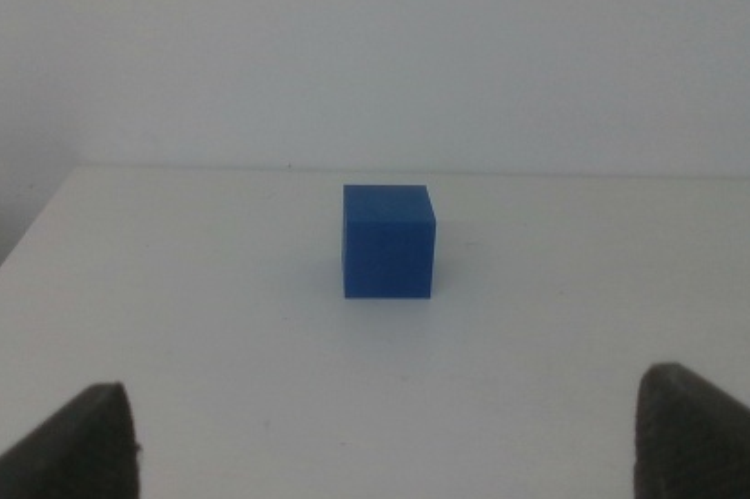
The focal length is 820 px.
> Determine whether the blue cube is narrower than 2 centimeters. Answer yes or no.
no
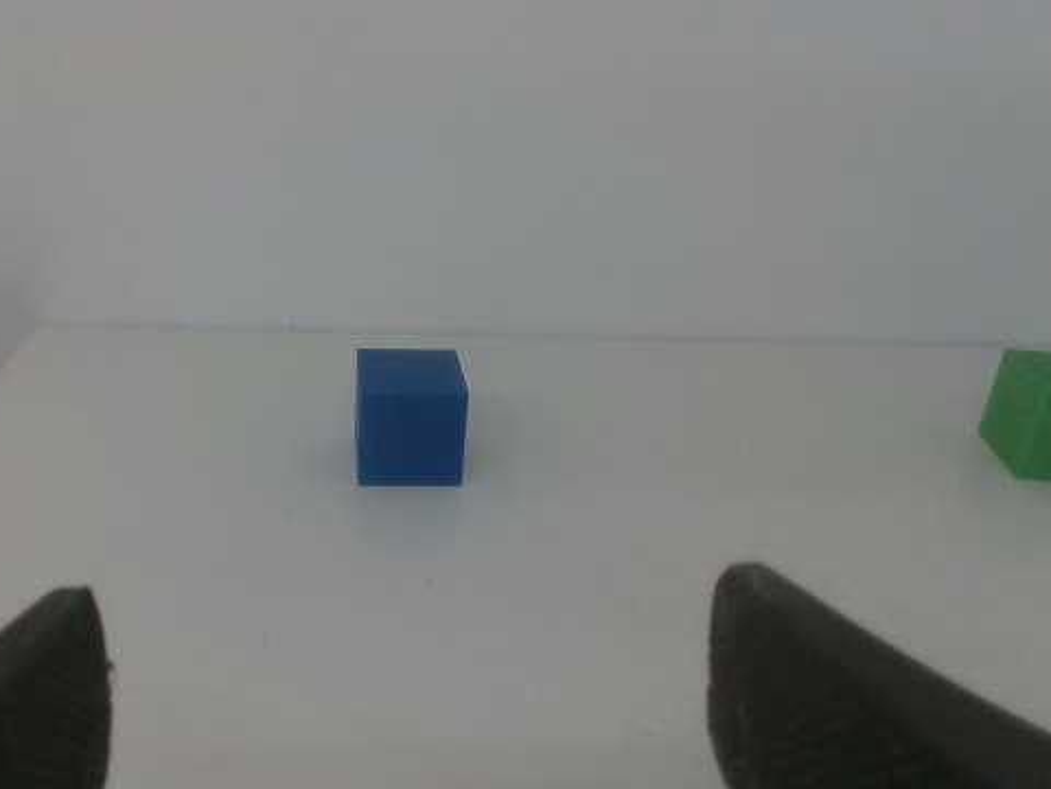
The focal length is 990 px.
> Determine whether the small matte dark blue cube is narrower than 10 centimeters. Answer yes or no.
yes
